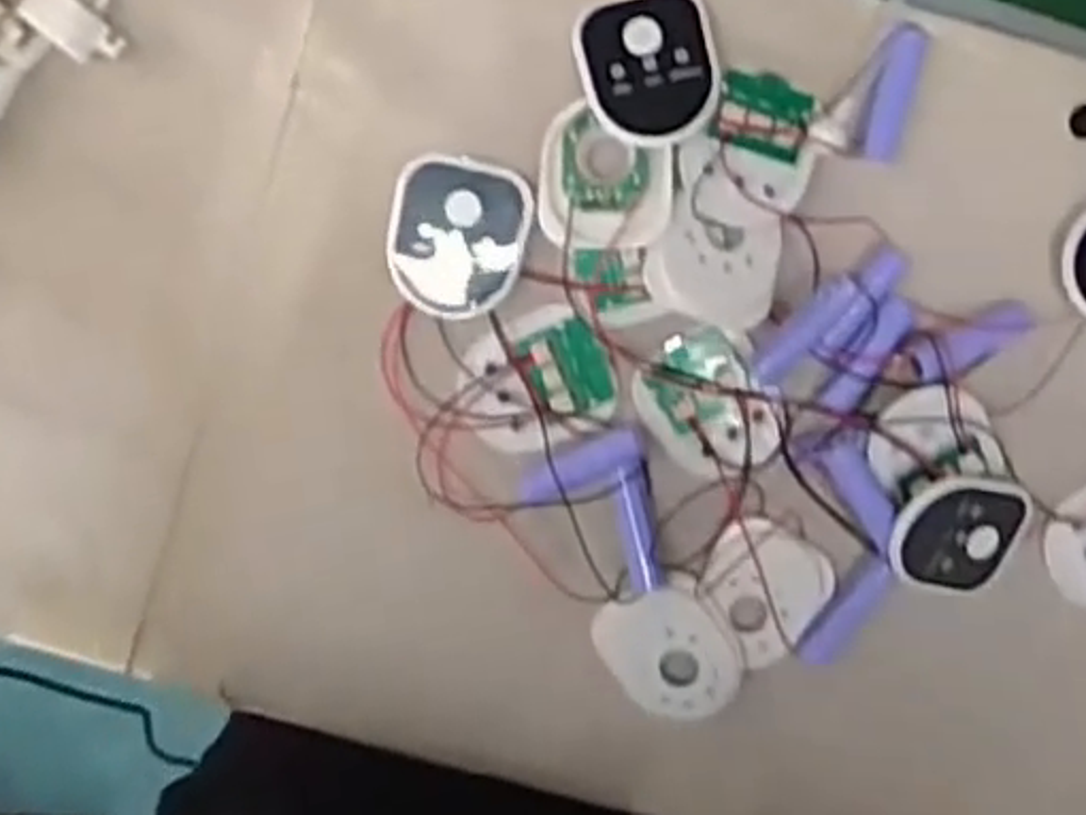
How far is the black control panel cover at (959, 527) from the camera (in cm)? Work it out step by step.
Edges: (892, 530), (1025, 530)
True size ≈ 5.1 cm
Size in the image = 1025 − 892 = 133 px
Focal length ≈ 1280 px
Depth = focal length × true size / size in the image = 1280 × 5.1 / 133 = 49.1 cm
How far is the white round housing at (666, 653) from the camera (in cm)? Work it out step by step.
Edges: (629, 599), (713, 715)
True size ≈ 5.6 cm
Size in the image = √((713 − 629)² + (715 − 599)²) = 143 px
Depth = focal length × true size / size in the image = 1280 × 5.6 / 143 = 50.1 cm
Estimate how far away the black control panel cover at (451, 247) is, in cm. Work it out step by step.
Edges: (459, 155), (459, 320)
True size ≈ 6.1 cm
Size in the image = 320 − 155 = 165 px
Depth = focal length × true size / size in the image = 1280 × 6.1 / 165 = 47.3 cm
